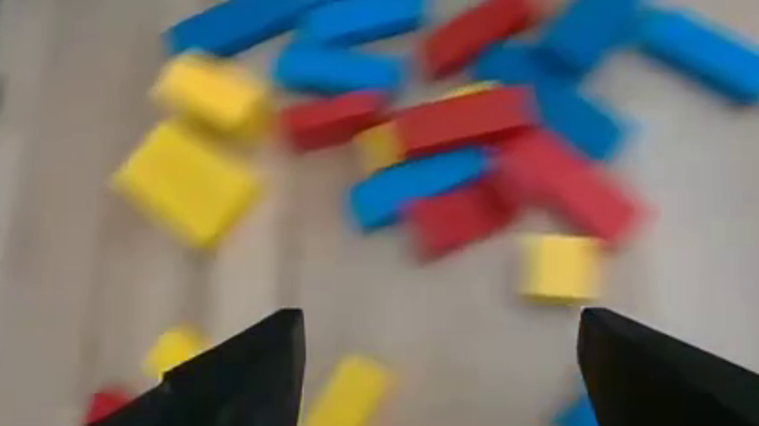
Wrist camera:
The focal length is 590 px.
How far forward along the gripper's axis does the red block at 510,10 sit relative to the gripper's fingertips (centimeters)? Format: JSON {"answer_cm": 26.4}
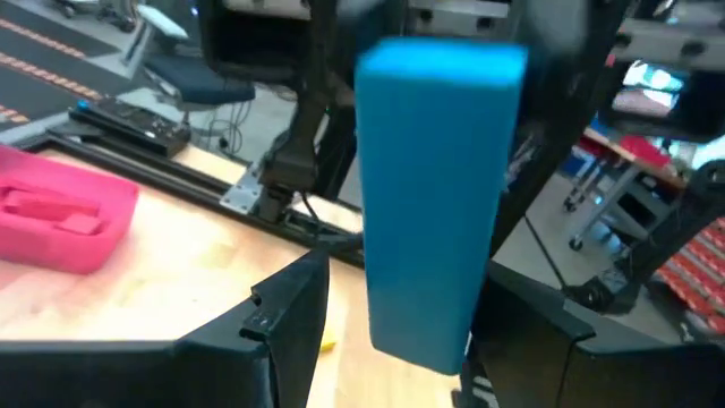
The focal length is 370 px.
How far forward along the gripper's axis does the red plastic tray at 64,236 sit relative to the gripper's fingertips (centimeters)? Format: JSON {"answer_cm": 26.4}
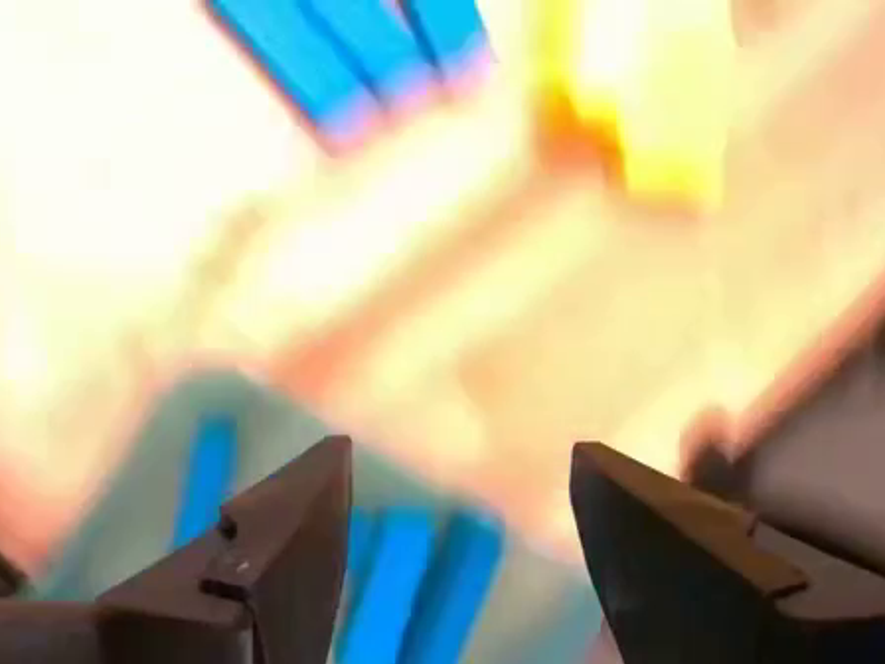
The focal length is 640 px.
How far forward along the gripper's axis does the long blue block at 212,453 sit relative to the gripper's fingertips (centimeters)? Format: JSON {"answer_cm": 13.4}
